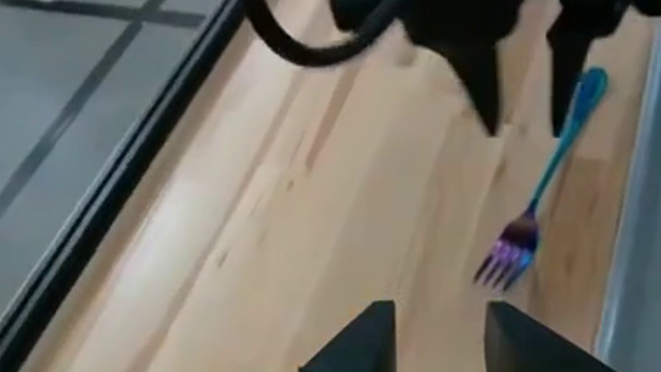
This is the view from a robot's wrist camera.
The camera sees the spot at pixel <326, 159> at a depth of 43.7cm.
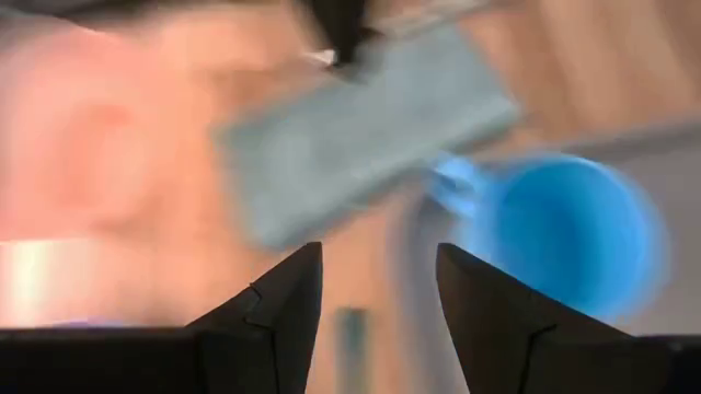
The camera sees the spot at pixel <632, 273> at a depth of 17.0cm.
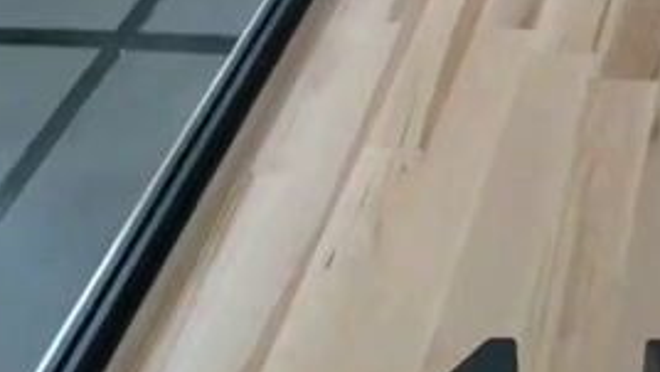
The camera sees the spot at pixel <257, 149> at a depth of 55.3cm.
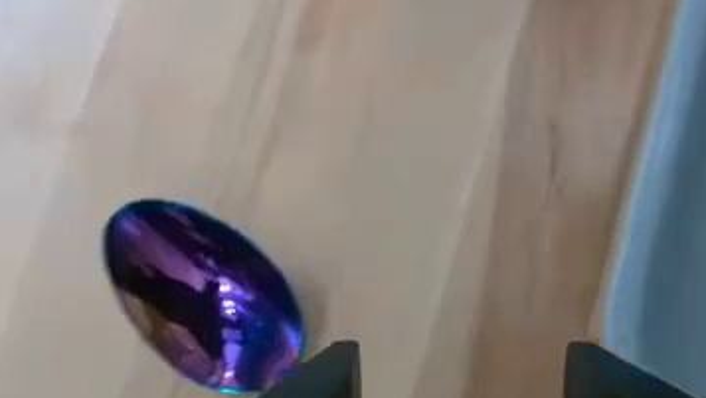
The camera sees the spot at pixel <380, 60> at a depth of 21.2cm.
